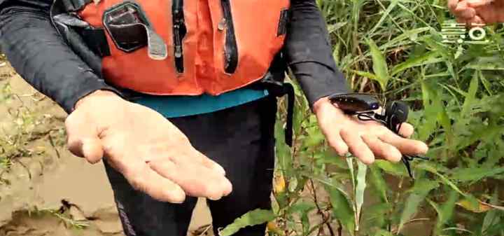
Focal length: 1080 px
Is the breadth of the narrow leaf at column 360, row 190 smaller than 0.029 m?
Yep.

